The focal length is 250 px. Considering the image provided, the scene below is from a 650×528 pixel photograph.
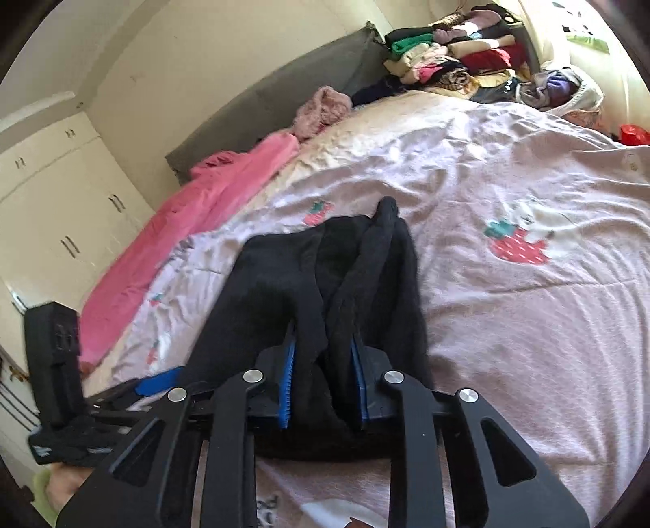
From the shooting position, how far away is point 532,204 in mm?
180

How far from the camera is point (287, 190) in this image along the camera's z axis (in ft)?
1.880

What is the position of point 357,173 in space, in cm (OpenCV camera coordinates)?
(6.5, -17.8, 44.9)

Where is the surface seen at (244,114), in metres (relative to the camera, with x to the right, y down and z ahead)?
(-0.649, -1.255, 1.707)

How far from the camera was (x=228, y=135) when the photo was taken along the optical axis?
5.913 feet

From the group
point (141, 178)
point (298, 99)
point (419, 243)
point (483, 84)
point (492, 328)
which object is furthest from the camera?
point (141, 178)

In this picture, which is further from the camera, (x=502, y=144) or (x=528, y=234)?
(x=502, y=144)

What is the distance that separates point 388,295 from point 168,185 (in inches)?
112.38

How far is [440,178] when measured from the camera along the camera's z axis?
283mm

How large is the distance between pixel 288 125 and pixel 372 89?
0.707 m

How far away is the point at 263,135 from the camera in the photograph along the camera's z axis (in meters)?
1.780

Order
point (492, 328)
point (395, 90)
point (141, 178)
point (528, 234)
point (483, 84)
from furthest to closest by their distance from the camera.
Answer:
1. point (141, 178)
2. point (395, 90)
3. point (483, 84)
4. point (528, 234)
5. point (492, 328)

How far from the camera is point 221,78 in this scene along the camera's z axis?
1.613 m

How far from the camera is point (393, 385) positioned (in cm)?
7.0

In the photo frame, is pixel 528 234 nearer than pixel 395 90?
Yes

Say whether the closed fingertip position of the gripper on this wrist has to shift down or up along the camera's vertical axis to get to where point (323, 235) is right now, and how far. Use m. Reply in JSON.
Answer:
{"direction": "up", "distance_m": 0.064}

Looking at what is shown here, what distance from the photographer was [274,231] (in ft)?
1.434

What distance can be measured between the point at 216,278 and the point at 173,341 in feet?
0.470

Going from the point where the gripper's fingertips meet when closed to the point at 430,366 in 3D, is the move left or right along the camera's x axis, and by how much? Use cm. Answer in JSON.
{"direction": "right", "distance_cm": 7.0}

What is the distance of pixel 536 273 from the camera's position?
137mm

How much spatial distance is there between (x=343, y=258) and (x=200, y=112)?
243.6cm

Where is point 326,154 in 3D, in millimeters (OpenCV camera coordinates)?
(10, -380, 790)

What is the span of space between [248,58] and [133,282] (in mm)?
1995

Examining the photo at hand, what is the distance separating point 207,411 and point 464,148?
437 mm

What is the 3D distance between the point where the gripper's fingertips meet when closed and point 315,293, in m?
0.036

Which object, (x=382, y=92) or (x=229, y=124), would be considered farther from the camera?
(x=229, y=124)

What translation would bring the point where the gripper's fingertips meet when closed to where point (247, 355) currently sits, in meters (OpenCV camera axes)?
(-0.052, 0.023, 0.026)
